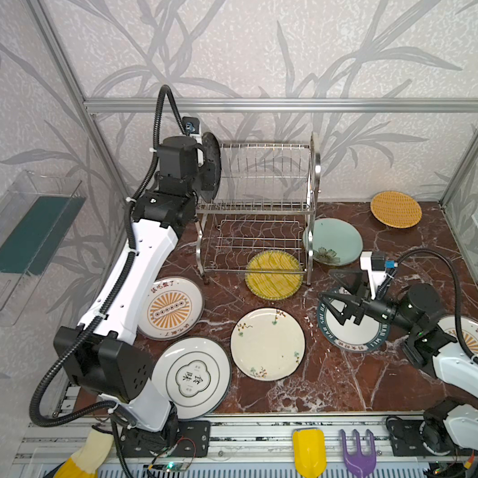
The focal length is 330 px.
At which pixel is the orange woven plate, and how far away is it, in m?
(397, 211), 1.213 m
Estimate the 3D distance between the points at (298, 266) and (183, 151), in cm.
59.2
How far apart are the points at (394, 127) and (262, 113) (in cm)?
42.4
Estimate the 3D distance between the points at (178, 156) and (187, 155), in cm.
2.5
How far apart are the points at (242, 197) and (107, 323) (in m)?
0.891
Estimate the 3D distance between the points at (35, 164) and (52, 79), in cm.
24.1
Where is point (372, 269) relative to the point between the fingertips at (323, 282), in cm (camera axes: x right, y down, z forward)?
8.6, -3.8, -7.2
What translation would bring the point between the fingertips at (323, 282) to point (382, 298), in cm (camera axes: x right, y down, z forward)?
11.4, 2.5, -5.1
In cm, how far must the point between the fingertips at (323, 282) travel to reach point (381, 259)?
14.2
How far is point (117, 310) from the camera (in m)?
0.449
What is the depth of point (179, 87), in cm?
95.1
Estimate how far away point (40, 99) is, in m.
0.825
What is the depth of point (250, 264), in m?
1.053
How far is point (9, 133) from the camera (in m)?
0.727
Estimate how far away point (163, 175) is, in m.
0.560
